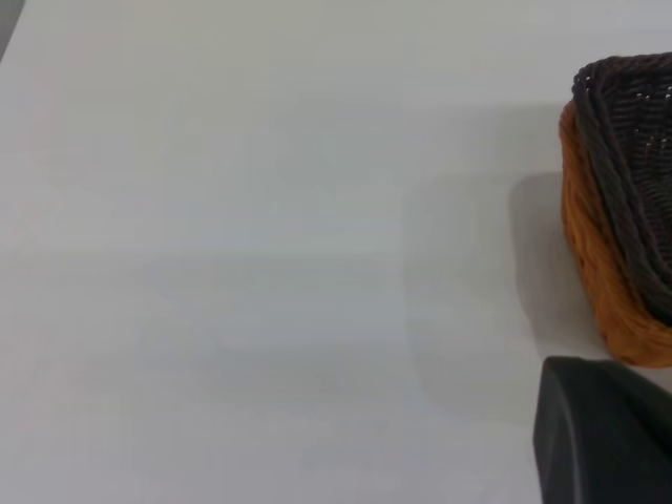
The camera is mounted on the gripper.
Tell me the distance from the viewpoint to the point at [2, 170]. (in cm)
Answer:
~54.0 centimetres
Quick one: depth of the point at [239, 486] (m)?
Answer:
~0.410 metres
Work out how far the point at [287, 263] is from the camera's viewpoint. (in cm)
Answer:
~49.3 centimetres
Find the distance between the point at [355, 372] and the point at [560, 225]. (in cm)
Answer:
~20.0 centimetres
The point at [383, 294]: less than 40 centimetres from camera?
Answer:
no
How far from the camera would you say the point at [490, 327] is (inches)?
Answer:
~18.4 inches
